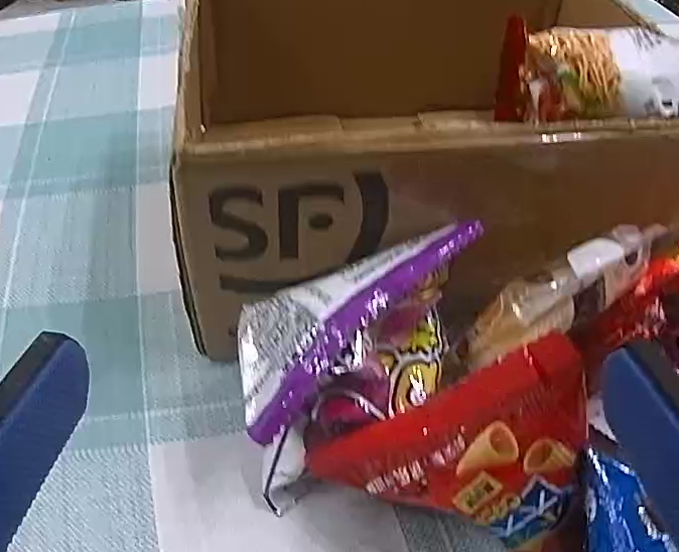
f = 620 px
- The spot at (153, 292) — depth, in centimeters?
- It's about 34.0 cm away.
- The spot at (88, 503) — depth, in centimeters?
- It's about 25.0 cm away.
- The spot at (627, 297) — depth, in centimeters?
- It's about 23.3 cm away.
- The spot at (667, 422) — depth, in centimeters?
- It's about 8.4 cm away.
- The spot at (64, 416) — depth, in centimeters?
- It's about 10.5 cm away.
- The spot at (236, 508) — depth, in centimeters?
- It's about 25.7 cm away.
